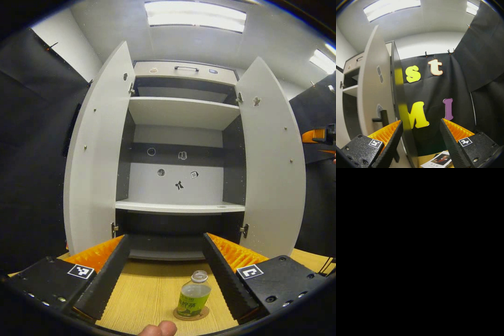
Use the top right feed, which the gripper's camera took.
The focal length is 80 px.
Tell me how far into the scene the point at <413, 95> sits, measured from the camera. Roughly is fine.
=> 93cm
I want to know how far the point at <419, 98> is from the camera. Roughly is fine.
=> 91cm
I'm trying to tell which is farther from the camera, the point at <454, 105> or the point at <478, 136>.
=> The point at <454, 105>
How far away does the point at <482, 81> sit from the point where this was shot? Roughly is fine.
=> 71cm
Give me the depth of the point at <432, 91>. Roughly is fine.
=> 92cm
